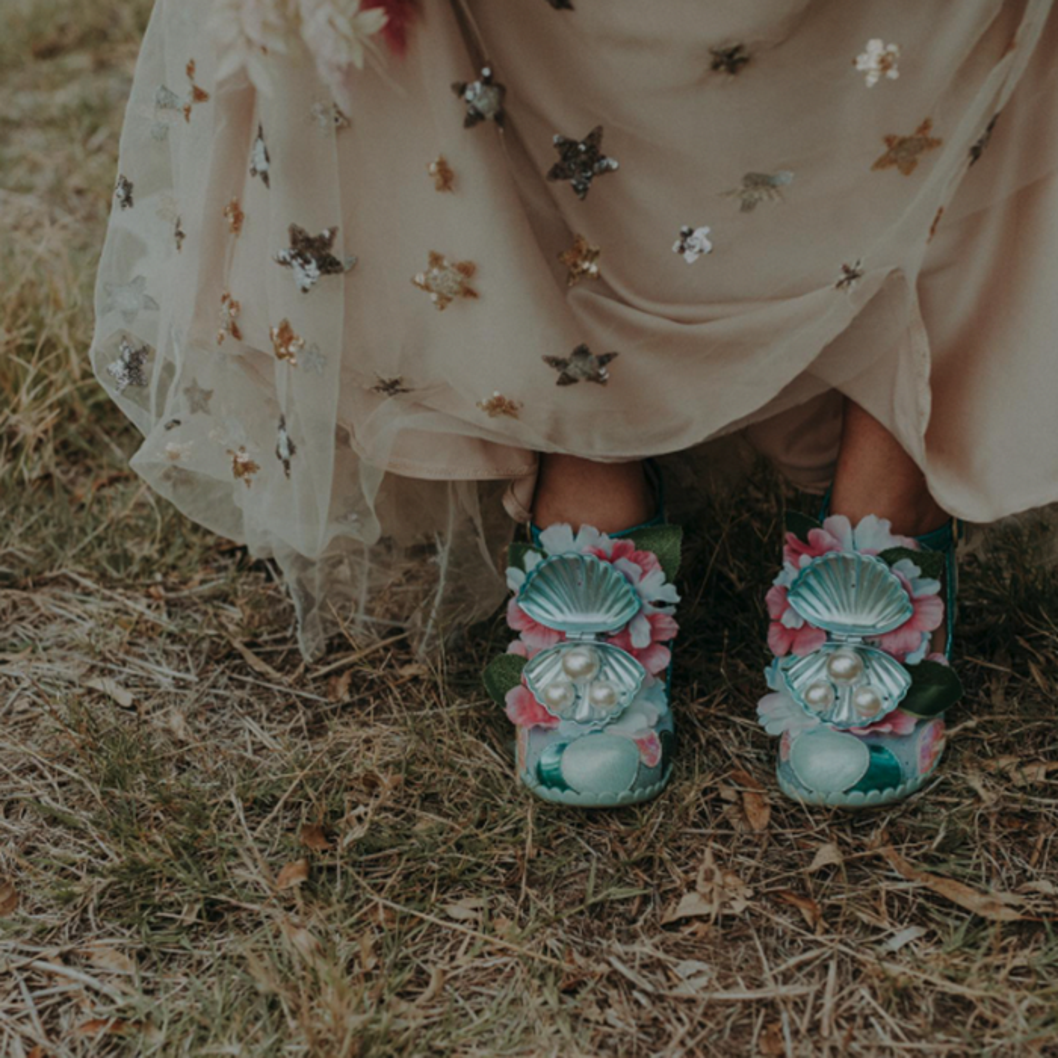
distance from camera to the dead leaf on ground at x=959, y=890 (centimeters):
88.7
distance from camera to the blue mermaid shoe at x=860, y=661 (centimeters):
94.6
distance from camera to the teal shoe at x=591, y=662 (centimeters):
95.5
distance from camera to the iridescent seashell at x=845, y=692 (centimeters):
94.6
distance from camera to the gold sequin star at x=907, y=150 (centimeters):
87.1
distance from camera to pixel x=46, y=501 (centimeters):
124.7
